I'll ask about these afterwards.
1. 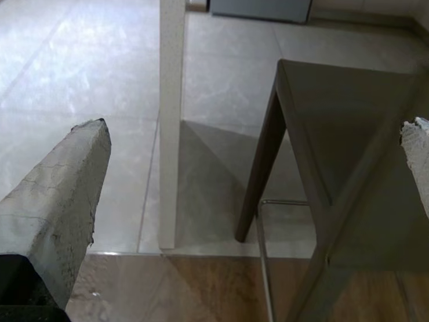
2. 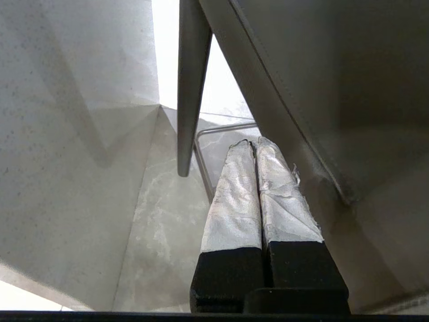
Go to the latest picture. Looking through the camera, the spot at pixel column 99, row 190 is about 45.9 centimeters away.
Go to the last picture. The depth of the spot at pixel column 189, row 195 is 72.7 centimeters.
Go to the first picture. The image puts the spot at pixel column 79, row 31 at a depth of 188.2 centimeters.
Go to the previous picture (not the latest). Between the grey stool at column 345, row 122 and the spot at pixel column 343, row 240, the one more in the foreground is the spot at pixel column 343, row 240.
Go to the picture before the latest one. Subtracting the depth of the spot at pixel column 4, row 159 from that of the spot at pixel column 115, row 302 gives -29.0 centimeters.
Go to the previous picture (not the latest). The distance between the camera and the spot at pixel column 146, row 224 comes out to 106.0 centimeters.
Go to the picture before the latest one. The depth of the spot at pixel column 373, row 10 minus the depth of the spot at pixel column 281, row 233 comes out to 119.0 centimeters.
